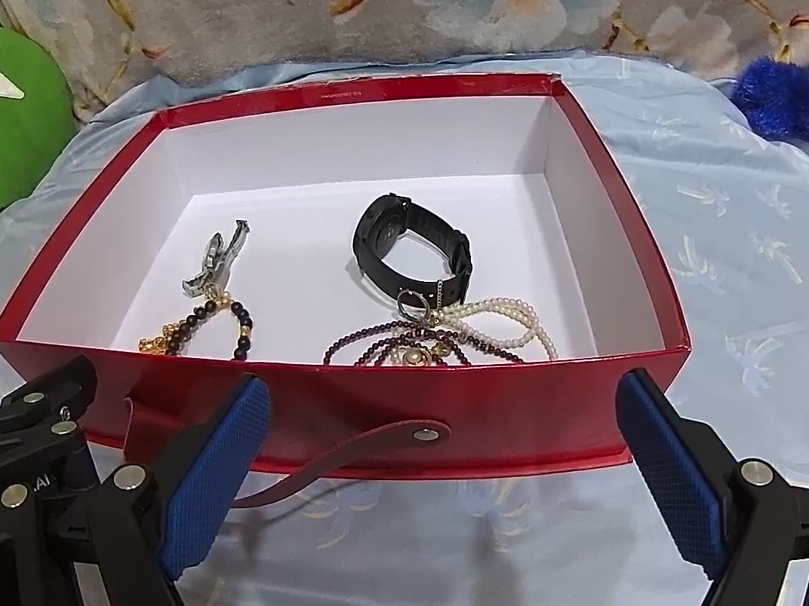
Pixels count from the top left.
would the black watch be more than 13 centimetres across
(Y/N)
N.
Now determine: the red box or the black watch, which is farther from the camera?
red box
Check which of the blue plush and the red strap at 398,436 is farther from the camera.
blue plush
